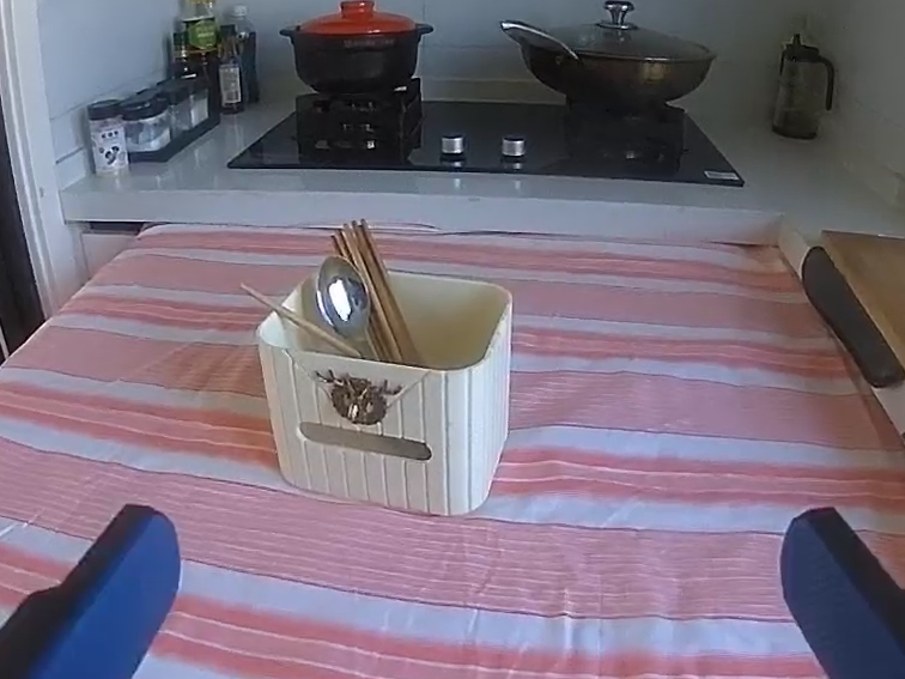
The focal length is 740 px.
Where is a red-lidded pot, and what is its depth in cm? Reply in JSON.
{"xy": [359, 46], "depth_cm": 109.2}
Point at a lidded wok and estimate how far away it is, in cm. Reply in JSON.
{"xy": [617, 64], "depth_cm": 101.6}
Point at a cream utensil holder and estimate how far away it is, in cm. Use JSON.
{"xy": [389, 393], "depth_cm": 46.4}
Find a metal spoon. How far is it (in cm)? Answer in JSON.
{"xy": [341, 297], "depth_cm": 53.8}
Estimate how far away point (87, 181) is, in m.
1.003
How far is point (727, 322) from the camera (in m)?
0.753
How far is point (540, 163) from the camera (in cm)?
105.9
